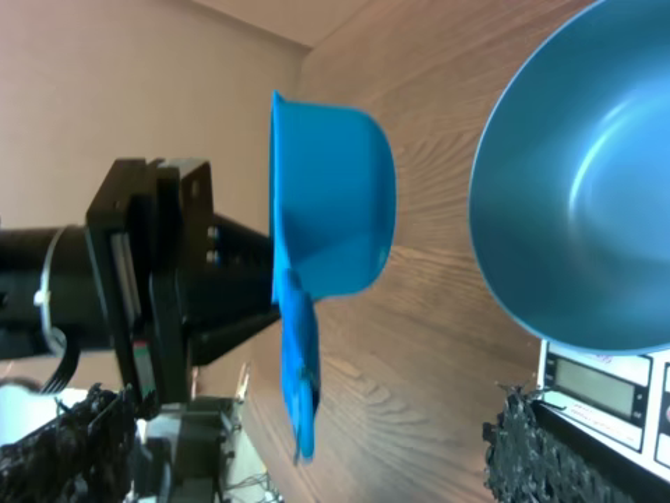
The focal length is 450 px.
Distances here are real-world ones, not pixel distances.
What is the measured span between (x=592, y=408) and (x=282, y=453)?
1.845 feet

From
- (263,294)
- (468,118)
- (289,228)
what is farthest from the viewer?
(468,118)

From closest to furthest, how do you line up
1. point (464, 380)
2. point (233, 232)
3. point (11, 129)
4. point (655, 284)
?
point (233, 232)
point (655, 284)
point (464, 380)
point (11, 129)

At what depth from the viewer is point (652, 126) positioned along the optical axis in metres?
0.254

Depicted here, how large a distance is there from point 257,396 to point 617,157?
2.518 feet

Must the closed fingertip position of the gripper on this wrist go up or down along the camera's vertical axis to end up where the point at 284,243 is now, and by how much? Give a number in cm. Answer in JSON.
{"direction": "up", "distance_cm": 3.7}

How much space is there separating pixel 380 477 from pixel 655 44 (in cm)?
44.9

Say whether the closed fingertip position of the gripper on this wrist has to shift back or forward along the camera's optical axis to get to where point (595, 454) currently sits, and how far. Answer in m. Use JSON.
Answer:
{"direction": "back", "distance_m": 0.027}

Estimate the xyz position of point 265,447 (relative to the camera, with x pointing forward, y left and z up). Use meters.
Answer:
(0.801, 0.123, -0.349)

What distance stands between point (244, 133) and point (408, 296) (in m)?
0.561

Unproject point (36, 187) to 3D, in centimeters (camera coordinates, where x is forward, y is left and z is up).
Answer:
(73.1, 49.6, 10.6)

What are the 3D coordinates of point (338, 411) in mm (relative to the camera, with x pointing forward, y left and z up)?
(594, -4, -209)

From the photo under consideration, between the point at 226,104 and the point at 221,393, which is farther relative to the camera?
the point at 221,393

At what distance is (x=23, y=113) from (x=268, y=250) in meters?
0.719

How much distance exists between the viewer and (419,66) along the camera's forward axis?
554 millimetres

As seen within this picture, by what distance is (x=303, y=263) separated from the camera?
17.1 centimetres

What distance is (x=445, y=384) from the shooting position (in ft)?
1.398

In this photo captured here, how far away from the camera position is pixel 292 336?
0.392 ft

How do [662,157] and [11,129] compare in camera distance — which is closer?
[662,157]

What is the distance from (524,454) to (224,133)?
2.883 ft

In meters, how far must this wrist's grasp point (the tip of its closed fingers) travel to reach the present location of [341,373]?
0.523

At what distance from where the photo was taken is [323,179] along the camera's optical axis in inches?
6.62

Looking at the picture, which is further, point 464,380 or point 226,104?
point 226,104

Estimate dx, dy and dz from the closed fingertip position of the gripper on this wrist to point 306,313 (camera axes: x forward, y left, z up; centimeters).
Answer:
(2.7, 0.4, 1.8)

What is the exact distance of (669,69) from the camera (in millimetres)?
238

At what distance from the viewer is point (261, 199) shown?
0.934m

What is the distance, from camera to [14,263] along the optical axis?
0.557 ft
